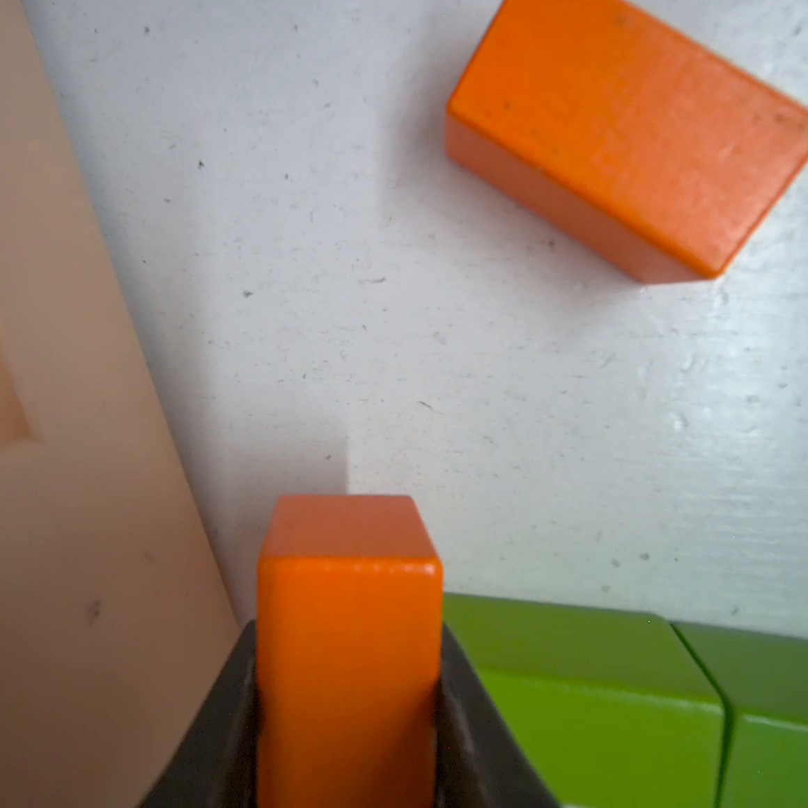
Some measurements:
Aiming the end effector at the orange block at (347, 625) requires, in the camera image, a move up.
